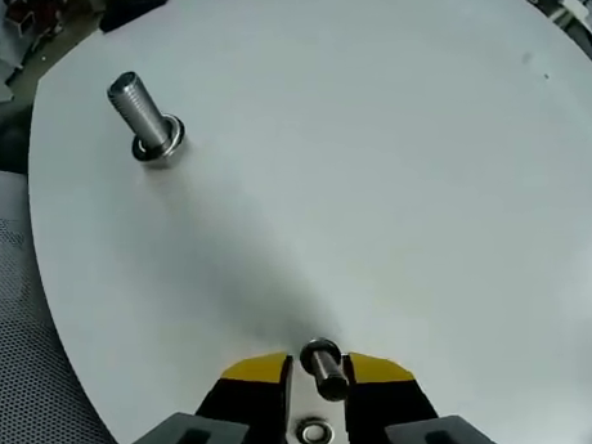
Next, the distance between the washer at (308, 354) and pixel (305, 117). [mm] 143 mm
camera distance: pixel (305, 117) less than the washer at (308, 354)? No
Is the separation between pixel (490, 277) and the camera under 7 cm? No
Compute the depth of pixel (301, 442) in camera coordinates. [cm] 10.7 cm
